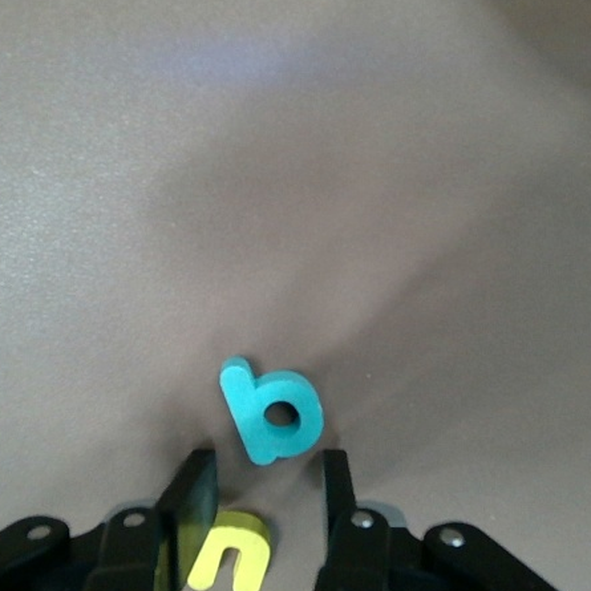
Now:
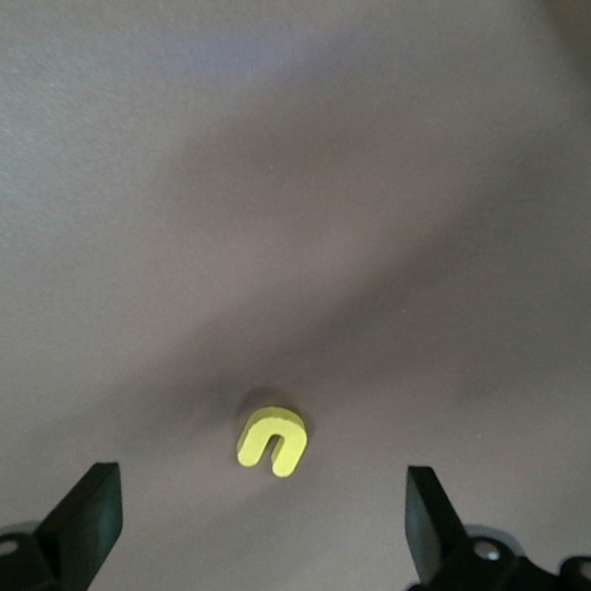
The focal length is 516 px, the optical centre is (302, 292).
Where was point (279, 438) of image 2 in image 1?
[237, 551]
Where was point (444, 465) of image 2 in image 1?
hidden
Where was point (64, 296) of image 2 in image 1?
out of view
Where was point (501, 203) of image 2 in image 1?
[471, 226]
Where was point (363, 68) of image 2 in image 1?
[266, 86]
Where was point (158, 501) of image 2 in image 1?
out of view
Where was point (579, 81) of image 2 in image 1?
[544, 62]
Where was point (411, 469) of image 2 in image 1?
on the gripper
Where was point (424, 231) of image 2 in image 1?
[378, 273]
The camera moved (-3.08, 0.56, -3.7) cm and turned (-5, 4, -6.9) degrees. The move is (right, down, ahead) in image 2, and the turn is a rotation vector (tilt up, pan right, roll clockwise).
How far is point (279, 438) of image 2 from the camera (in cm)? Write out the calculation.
Match in image 1: (237, 551)
Lens distortion: small
Without the rotation = (237, 551) rotated by (5, -4, 6.9) degrees = (176, 488)
Disparity in x = 176 - 279 = -103 px
Pixels from centre = 176 - 302 = -126 px
Depth = (focal length × move right - pixels from centre × move ahead) / disparity = (516 × (-3.08) - (-126) × (-3.7)) / (-103) = (-1589.28 - 466.2) / (-103) = -2055.48 / (-103) = 20.0 cm
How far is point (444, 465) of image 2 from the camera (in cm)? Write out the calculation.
Match in image 1: hidden, so can't triangulate
Depth ≈ 21.6 cm
